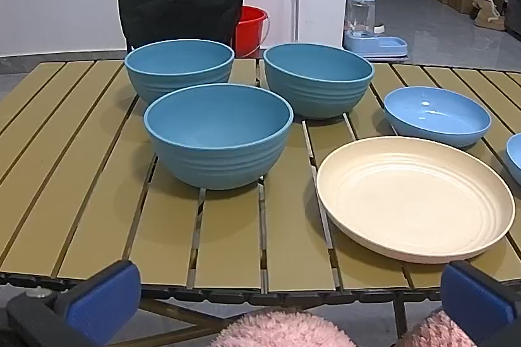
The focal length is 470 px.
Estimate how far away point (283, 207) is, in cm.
45.3
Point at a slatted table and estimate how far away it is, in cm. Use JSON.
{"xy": [41, 183], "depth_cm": 46.4}
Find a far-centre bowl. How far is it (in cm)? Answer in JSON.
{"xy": [317, 81], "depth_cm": 55.6}
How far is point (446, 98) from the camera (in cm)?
64.0
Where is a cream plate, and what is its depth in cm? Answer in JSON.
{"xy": [413, 204], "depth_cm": 45.0}
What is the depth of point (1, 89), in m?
1.881
